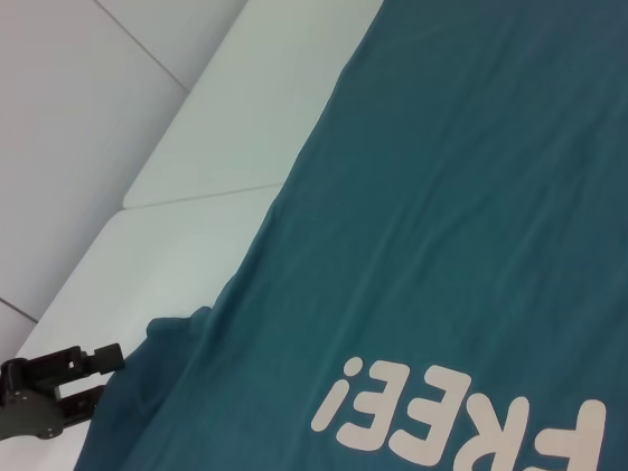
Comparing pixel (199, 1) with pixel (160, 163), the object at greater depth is pixel (199, 1).
